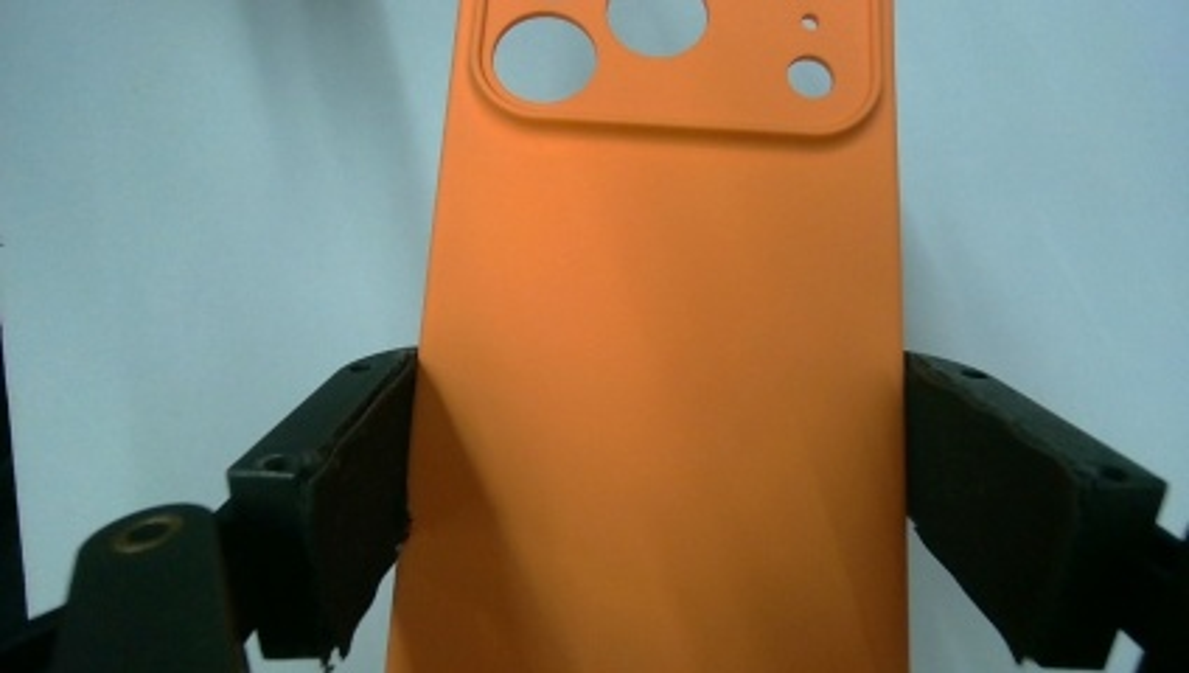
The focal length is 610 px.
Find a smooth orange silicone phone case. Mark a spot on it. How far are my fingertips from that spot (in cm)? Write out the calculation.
Where the fingertips would meet: at (642, 371), depth ≈ 11.2 cm
Smooth orange silicone phone case: at (657, 466), depth ≈ 7.9 cm
Forward = object depth − fingertip depth = 7.9 − 11.2 = -3.3 cm
Right of the fingertips ≈ -0.1 cm
Down from the fingertips ≈ 1.0 cm
Straight-line distance = √(forward² + right² + down²) = √((-3.3)² + (-0.1)² + 1.0²) = 3.4 cm
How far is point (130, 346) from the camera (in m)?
0.163
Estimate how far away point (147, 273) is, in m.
0.169
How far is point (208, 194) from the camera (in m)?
0.176
